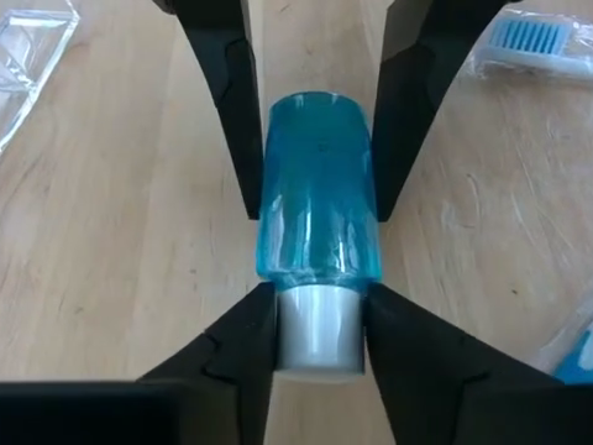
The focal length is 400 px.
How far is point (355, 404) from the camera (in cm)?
11.5
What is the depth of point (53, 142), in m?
0.181
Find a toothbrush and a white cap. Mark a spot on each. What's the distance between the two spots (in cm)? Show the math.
Toothbrush: at (526, 43), depth ≈ 15.0 cm
White cap: at (320, 328), depth ≈ 9.0 cm
Difference across the image ≈ 12.5 cm
Depth difference = 15.0 - 9.0 = 6.0 cm
Total distance = √(difference across the image² + depth difference²) = √(12.5² + 6.0²) = 13.9 cm
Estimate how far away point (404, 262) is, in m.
0.131
